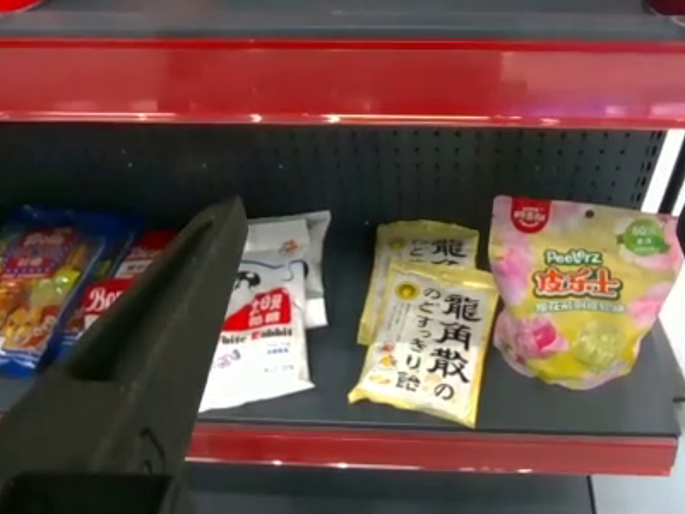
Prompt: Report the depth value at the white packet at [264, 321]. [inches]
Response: 25.3 inches

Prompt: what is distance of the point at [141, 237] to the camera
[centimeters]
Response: 80.8 centimeters

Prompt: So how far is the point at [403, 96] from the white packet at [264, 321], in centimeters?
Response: 41.9 centimeters

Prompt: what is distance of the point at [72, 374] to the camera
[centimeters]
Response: 8.5 centimeters

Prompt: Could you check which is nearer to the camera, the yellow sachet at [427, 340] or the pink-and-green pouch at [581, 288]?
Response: The pink-and-green pouch

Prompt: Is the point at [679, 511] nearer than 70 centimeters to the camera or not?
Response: No

